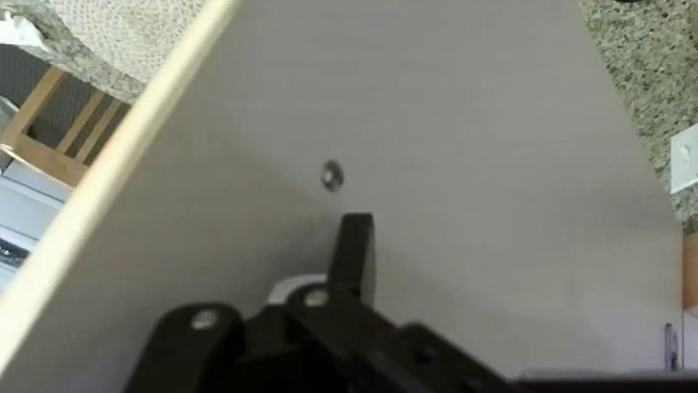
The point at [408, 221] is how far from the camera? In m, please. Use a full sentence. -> In camera coordinates, the point at [408, 221] has a depth of 0.182 m.
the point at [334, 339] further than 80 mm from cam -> yes
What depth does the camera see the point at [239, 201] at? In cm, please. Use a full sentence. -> The distance from the camera to the point at [239, 201] is 13.8 cm.
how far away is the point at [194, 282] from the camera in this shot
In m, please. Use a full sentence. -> Seen from the camera, the point at [194, 282] lies at a depth of 0.129 m.
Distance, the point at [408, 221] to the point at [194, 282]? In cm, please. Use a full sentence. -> The distance from the point at [408, 221] to the point at [194, 282] is 7.2 cm.
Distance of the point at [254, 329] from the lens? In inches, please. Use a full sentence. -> Relative to the camera, the point at [254, 329] sits at a depth of 4.7 in.
